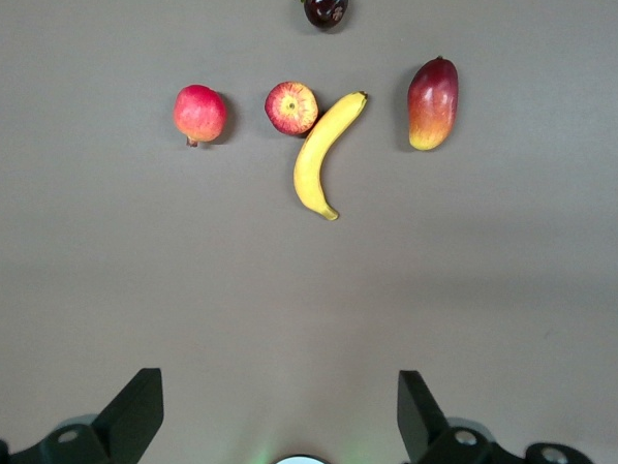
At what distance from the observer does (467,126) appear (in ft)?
1.946

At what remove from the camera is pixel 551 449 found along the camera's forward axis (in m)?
0.098

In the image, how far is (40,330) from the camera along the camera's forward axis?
0.721 m

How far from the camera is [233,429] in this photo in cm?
71.7

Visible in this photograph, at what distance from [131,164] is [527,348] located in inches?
27.86

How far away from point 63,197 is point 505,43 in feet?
2.408

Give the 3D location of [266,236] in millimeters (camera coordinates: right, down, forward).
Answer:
(-70, 7, 651)

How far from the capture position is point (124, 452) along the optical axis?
0.119 m

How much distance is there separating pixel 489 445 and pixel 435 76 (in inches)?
20.50

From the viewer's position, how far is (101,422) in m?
0.114

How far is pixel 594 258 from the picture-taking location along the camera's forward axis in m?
0.606

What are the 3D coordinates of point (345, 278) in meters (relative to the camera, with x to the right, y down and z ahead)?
(0.059, 0.075, 0.649)

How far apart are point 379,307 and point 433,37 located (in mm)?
413

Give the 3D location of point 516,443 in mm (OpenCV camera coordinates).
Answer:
(350, 358, 668)

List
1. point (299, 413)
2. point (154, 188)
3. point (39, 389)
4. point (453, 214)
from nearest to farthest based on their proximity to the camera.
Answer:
point (453, 214), point (154, 188), point (299, 413), point (39, 389)

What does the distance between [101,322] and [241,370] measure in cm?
26.5

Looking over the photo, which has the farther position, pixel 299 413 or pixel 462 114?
pixel 299 413

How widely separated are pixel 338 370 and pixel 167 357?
0.303 metres

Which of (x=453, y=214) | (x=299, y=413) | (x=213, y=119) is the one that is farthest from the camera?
(x=299, y=413)

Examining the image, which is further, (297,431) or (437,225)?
(297,431)

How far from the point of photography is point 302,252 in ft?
2.131

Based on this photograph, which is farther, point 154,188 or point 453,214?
point 154,188

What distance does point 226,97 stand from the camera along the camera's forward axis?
620 mm
